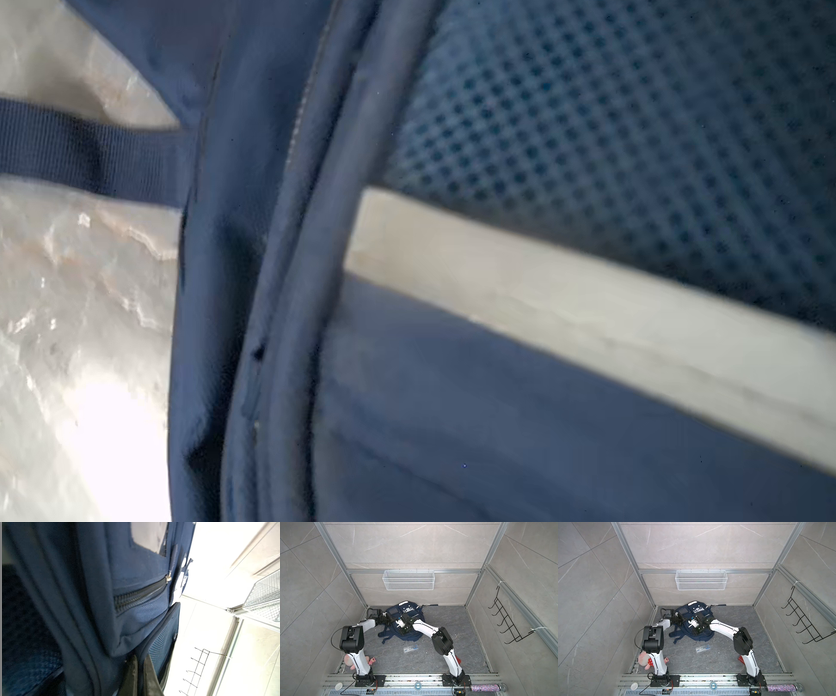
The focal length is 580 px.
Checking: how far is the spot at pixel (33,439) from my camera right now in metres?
0.177 metres

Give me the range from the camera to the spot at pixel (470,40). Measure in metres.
0.071 metres

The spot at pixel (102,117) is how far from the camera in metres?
0.185 metres

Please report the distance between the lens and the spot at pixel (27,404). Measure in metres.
0.178 metres

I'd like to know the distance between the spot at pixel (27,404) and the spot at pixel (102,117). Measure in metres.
0.100 metres

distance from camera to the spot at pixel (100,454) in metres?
0.176 metres

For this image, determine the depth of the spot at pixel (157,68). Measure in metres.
0.183 metres

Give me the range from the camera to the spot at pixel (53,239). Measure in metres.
0.183 metres

